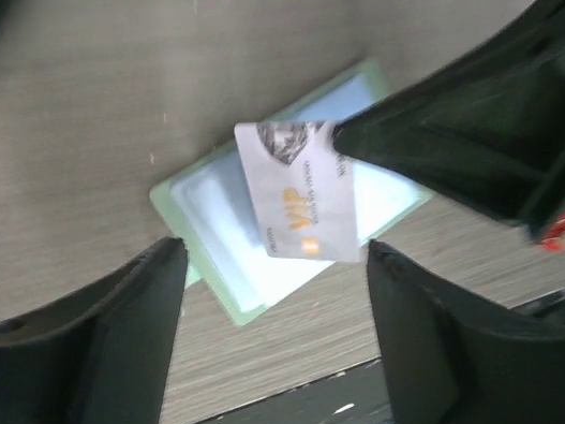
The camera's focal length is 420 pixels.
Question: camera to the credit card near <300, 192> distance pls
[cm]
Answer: 20.5 cm from the camera.

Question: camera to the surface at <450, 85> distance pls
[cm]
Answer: 14.8 cm from the camera.

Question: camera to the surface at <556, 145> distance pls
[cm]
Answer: 14.2 cm from the camera.

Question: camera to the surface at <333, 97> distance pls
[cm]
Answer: 25.5 cm from the camera.

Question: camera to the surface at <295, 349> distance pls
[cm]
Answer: 28.9 cm from the camera.

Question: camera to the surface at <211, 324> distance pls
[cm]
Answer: 26.5 cm from the camera.

